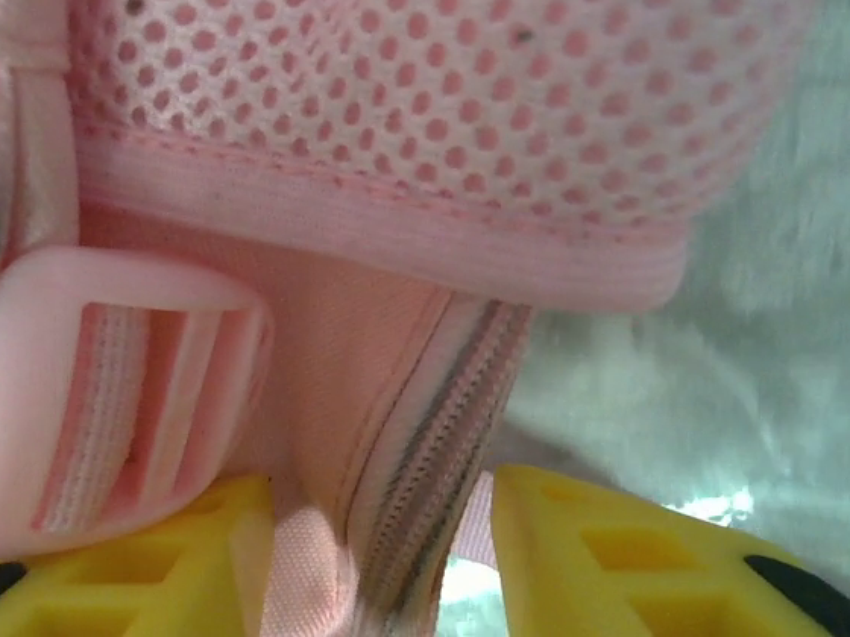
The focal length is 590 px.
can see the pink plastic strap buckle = true
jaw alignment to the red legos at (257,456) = not in the image
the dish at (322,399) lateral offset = not in view
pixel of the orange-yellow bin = not visible
